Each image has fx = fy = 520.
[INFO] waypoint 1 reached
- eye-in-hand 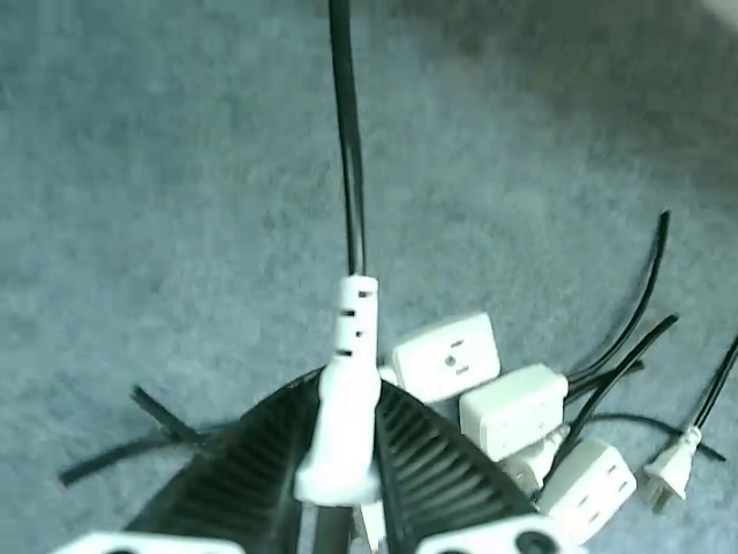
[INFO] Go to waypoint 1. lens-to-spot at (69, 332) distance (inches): 7
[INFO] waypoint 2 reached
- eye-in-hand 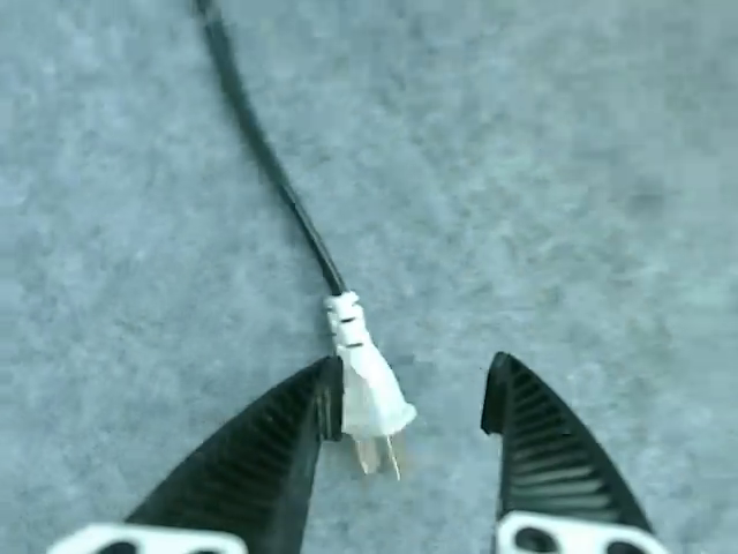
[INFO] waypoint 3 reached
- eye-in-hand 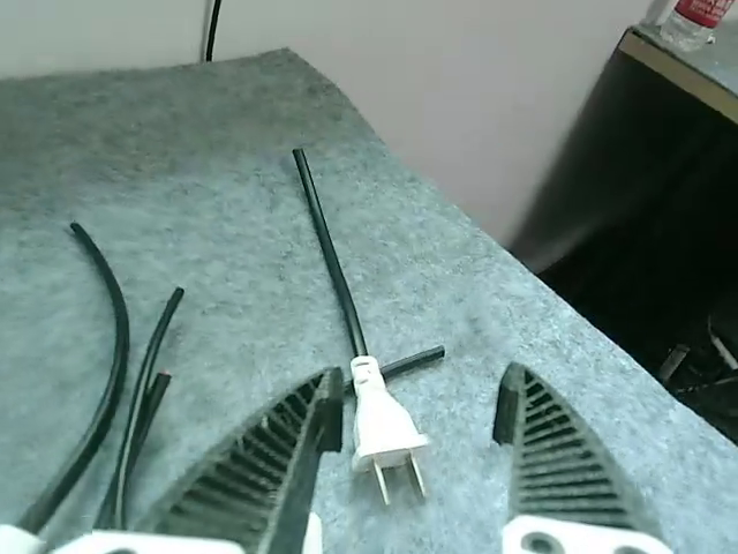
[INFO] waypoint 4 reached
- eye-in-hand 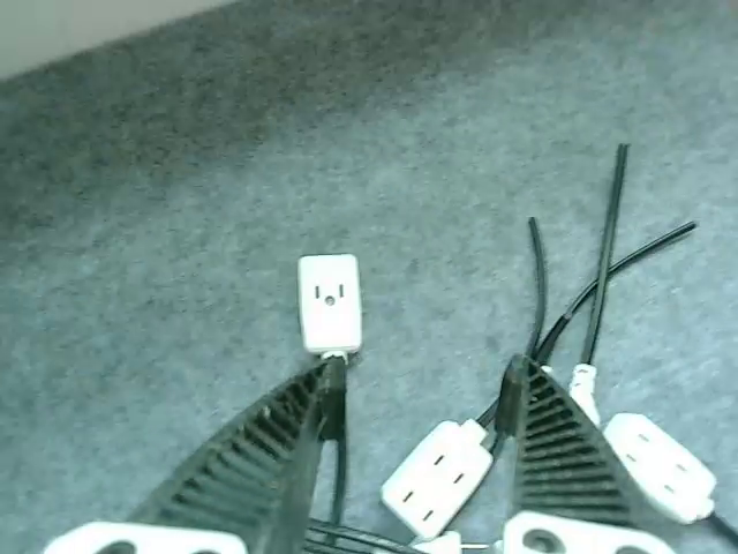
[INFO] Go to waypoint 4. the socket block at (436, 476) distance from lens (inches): 10
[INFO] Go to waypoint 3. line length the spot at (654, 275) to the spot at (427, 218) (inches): 41
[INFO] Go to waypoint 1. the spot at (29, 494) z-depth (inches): 7
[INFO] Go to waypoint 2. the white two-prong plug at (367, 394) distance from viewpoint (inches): 6
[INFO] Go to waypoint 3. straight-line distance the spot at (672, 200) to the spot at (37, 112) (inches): 46
